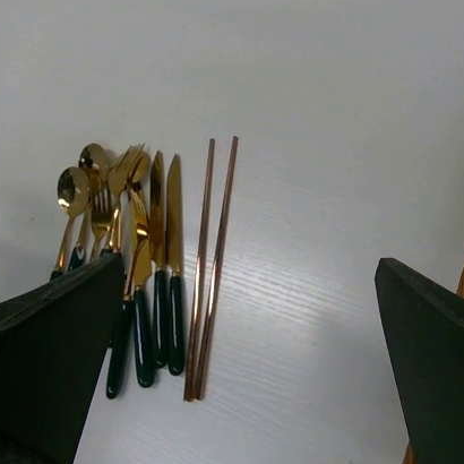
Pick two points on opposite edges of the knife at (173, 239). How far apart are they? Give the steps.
Real size ≈ 19.1 cm
Edges: (172, 160), (176, 375)
Apparent size = √((176 − 172)² + (375 − 160)²) = 215 px
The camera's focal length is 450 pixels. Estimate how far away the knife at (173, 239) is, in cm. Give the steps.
Distance from the camera = focal length × real size / apparent size = 450 × 19.1 / 215 = 40.0 cm
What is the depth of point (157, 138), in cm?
43.1
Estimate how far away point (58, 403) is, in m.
0.105
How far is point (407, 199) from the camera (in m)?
0.354
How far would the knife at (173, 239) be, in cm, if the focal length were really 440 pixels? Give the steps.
Distance from the camera = focal length × real size / apparent size = 440 × 19.1 / 215 = 39.1 cm
